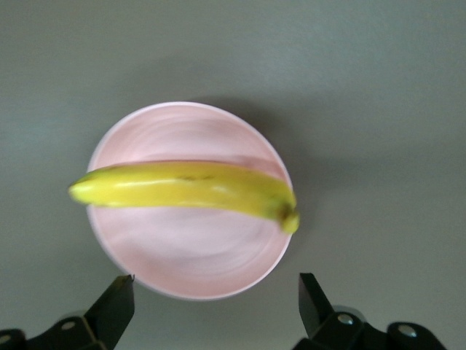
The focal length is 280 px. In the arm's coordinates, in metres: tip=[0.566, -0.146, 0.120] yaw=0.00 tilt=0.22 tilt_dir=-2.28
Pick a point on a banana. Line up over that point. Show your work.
Banana: at (243, 189)
Where the gripper would land: (240, 200)
Offset right in the image ≈ 0.010 m
Offset up in the image ≈ 0.034 m
Image right, in the arm's axes = (cos(yaw), sin(yaw)) = (cos(0.00), sin(0.00)) = (1.000, 0.000)
Image up, in the arm's axes = (-sin(yaw), cos(yaw)) = (0.000, 1.000)
Move = offset right * image right + offset up * image up = 0.010 * (1.000, 0.000) + 0.034 * (0.000, 1.000) = (0.010, 0.034) m
Goal = tip + move = (0.566, -0.146) + (0.010, 0.034) = (0.576, -0.112) m
Distance to move = sqrt(0.010^2 + 0.034^2) = 0.035 m
Already lined up (within 0.02 m)? 0.035 >= 0.02, so no
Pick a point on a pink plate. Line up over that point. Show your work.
Pink plate: at (186, 253)
Where the gripper would land: (240, 200)
Offset right in the image ≈ -0.057 m
Offset up in the image ≈ -0.059 m
Image right, in the arm's axes = (cos(yaw), sin(yaw)) = (cos(0.00), sin(0.00)) = (1.000, 0.000)
Image up, in the arm's axes = (-sin(yaw), cos(yaw)) = (0.000, 1.000)
Move = offset right * image right + offset up * image up = -0.057 * (1.000, 0.000) + (-0.059) * (0.000, 1.000) = (-0.057, -0.059) m
Goal = tip + move = (0.566, -0.146) + (-0.057, -0.059) = (0.509, -0.205) m
Distance to move = sqrt((-0.057)^2 + (-0.059)^2) = 0.082 m
Already lined up (within 0.02 m)? 0.082 >= 0.02, so no
